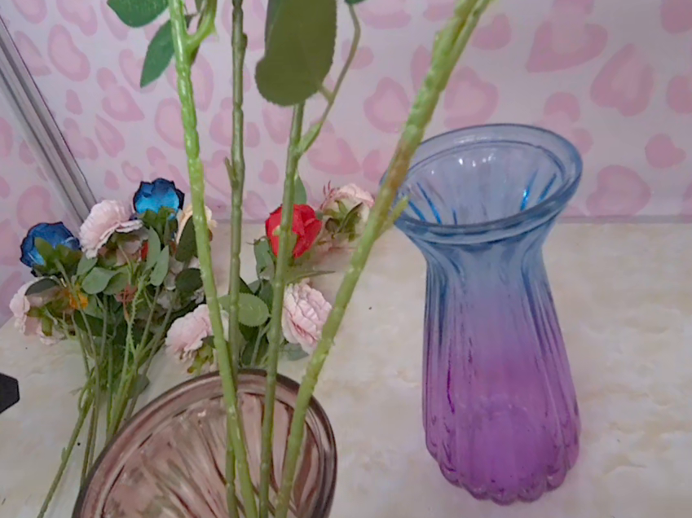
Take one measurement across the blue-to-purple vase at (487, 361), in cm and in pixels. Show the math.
Physical span: about 22.4 cm
Opposite edges: (486, 497), (489, 125)
Span in the image = sqrt((489 - 486)^2 + (497 - 125)^2) = 372 px
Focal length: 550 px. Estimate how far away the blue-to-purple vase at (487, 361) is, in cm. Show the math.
Distance = focal length * physical span / span in the image = 550 * 22.4 / 372 = 33.1 cm
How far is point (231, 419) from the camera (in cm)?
21.9
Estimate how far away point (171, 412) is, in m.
0.22
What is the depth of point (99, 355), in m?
0.59
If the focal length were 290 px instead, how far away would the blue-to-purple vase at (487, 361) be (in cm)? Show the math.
Distance = focal length * physical span / span in the image = 290 * 22.4 / 372 = 17.5 cm
